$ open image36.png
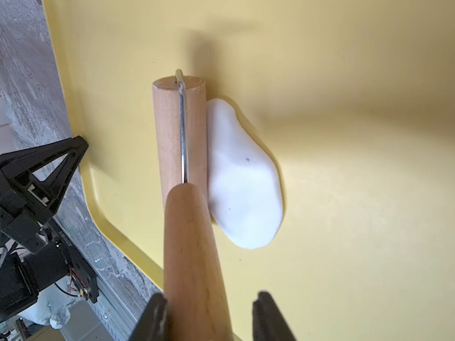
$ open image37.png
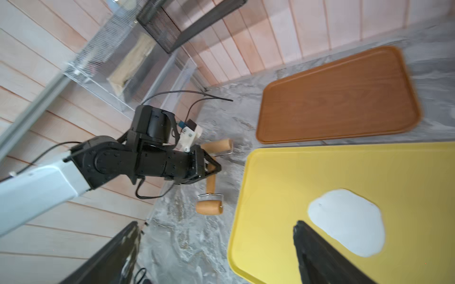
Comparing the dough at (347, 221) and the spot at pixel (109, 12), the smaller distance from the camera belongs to the dough at (347, 221).
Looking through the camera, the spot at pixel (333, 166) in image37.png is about 0.323 m away.
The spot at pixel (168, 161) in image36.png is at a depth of 0.161 m.
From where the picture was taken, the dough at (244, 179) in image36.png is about 0.178 m away.
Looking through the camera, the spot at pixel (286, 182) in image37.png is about 0.364 m away.
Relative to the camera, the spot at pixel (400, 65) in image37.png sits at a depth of 0.339 m.
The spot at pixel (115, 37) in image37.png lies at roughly 0.503 m from the camera.
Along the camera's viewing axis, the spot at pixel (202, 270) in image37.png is 0.385 m out.
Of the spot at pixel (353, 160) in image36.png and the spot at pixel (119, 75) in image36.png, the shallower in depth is the spot at pixel (353, 160) in image36.png.
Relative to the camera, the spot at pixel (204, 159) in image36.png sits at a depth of 0.172 m.
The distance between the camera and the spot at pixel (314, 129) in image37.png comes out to 0.384 m.
